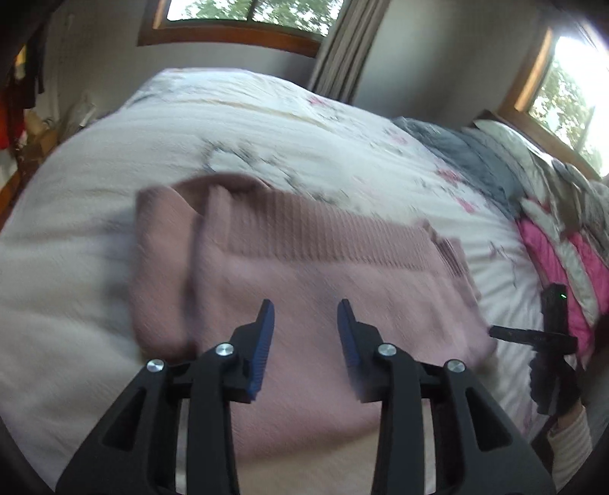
I wonder if the spot at <194, 142> is further away from the camera than the spot at <297, 430>. Return JSON.
Answer:
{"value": true}
Estimate the distance between the camera and the spot at <333, 134>. Answer in centimeters. Return JSON.
Answer:
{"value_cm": 58.2}
The spot at <467, 131> or the spot at <122, 364>: which one is farther away from the camera? Return JSON.
Answer:
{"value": "spot at <467, 131>"}
how much farther is the spot at <412, 186> compared to the spot at <200, 299>
Answer in centimeters. Return JSON.
Answer:
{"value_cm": 36.5}
For the log: distance between the spot at <122, 364> and the spot at <297, 430> (centimeters)? Return JSON.
Answer:
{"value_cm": 14.1}
